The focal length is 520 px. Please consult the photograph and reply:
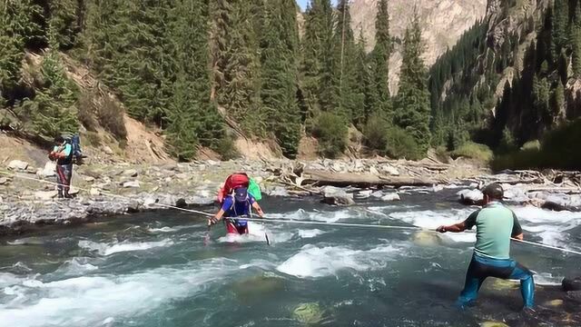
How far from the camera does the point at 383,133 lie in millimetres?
57188

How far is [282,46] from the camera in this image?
5325cm

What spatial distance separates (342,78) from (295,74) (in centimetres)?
900

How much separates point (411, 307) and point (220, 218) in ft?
15.8

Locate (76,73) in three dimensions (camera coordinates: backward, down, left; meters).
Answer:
(-30.27, -5.30, 12.55)

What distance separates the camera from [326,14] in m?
70.0

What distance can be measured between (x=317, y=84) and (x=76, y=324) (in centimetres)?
5149

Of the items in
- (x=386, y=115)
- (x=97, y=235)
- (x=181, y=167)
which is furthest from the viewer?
(x=386, y=115)

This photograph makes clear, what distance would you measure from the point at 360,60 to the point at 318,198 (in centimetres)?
4740

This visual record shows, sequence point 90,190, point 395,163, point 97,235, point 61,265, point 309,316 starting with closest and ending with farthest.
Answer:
point 309,316
point 61,265
point 97,235
point 90,190
point 395,163

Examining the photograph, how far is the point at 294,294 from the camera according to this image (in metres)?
9.20

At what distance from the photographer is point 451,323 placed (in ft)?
25.0

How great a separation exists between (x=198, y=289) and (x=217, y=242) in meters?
4.02

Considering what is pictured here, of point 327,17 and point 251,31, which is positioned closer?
point 251,31

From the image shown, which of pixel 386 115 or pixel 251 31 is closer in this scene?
pixel 251 31

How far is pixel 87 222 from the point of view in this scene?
1552cm

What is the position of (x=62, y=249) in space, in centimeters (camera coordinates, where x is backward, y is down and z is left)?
(-1224, 204, 542)

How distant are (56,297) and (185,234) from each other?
5962mm

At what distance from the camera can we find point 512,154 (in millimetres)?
55625

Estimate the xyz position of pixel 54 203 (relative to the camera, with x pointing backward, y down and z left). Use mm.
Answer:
(-16203, 1241, 7433)

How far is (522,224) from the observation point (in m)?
16.8

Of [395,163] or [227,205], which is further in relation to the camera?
[395,163]

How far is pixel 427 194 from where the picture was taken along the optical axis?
86.4 feet
